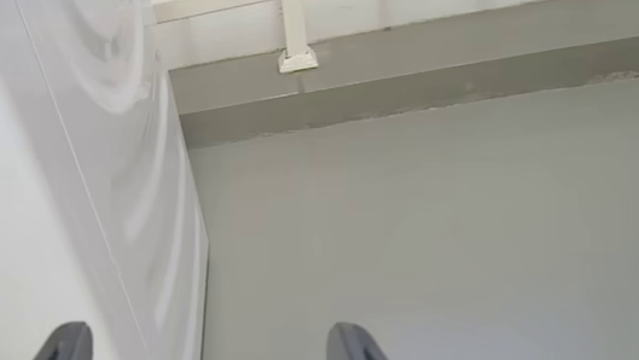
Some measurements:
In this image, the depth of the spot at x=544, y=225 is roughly 74.6 cm.
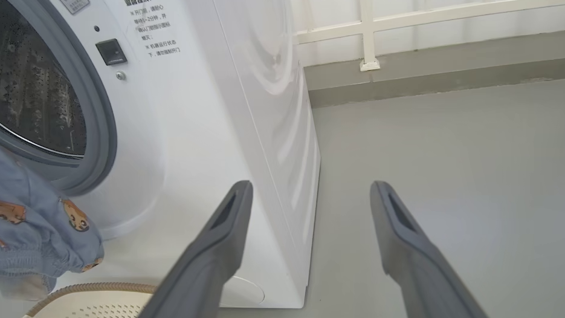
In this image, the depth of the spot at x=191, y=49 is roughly 23.0 cm.
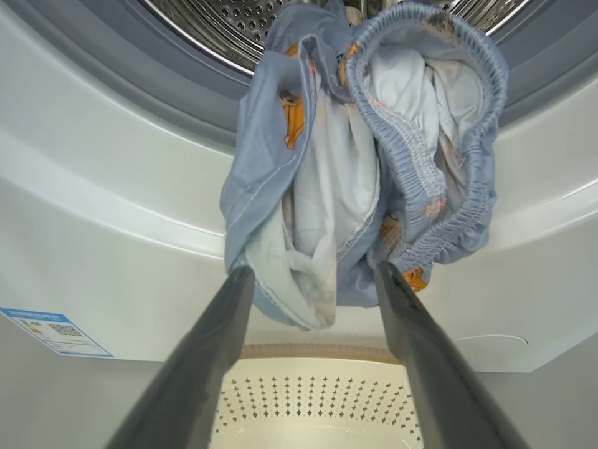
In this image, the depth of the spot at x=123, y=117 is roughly 16.1 cm.
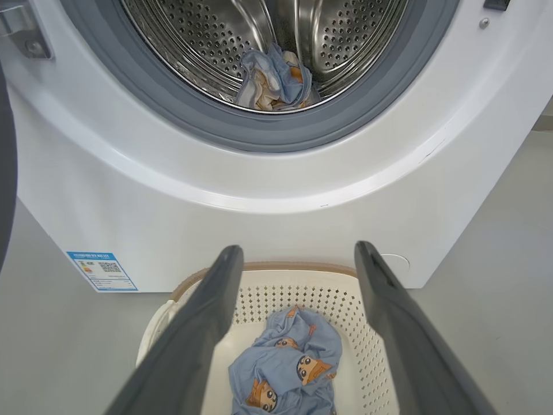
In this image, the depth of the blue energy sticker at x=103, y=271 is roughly 44.3 cm.
